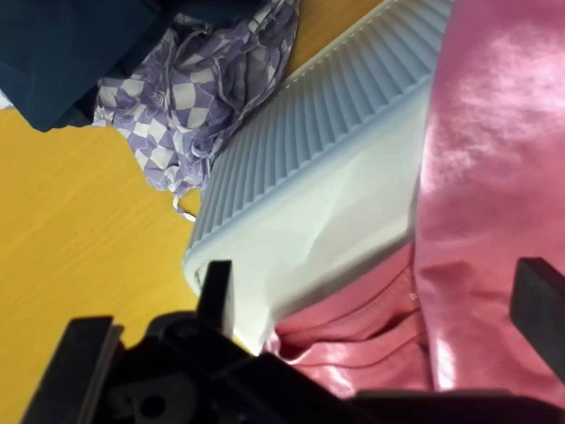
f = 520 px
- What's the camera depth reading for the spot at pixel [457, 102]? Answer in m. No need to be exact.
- 0.18 metres from the camera.
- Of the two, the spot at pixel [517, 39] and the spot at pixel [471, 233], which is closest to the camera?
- The spot at pixel [517, 39] is nearer.
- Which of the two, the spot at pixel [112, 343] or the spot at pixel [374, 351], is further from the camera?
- I'd go with the spot at pixel [374, 351].
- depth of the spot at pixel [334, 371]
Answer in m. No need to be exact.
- The camera is 0.23 metres from the spot at pixel [334, 371].
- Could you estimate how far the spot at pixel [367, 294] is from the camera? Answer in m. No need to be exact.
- Depth: 0.22 metres.
